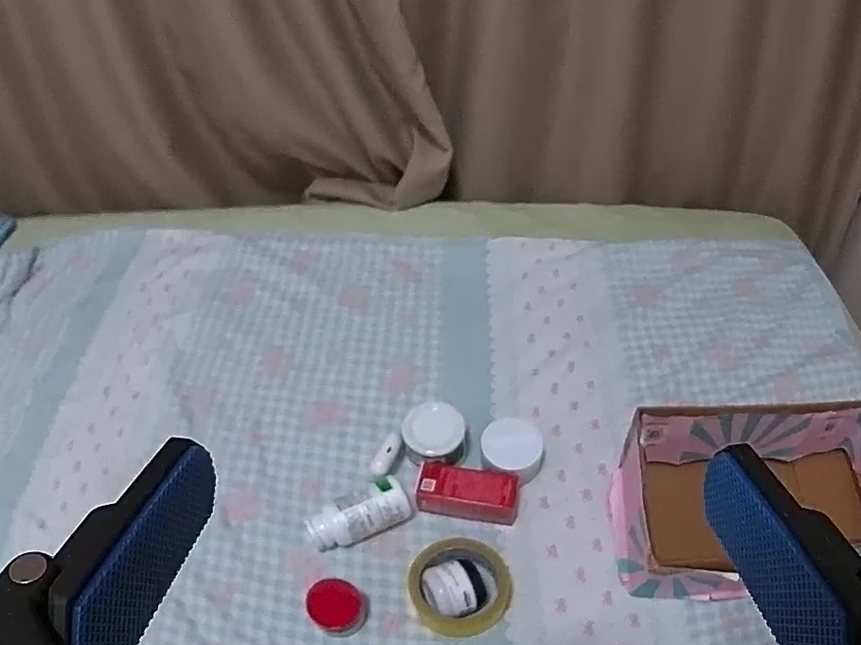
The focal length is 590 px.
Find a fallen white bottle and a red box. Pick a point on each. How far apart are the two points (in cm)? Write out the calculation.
Fallen white bottle: at (360, 518), depth ≈ 53.1 cm
Red box: at (467, 492), depth ≈ 55.3 cm
Offset in the image plane ≈ 10.6 cm
Depth offset = 55.3 - 53.1 = 2.2 cm
Total distance = √(offset in the image plane² + depth offset²) = √(10.6² + 2.2²) = 10.8 cm
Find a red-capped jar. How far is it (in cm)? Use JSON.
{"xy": [336, 603], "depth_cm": 45.9}
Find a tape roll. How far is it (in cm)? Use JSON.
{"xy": [459, 587], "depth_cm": 46.8}
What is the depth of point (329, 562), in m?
0.52
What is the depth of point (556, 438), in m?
0.64
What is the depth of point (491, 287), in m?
0.82
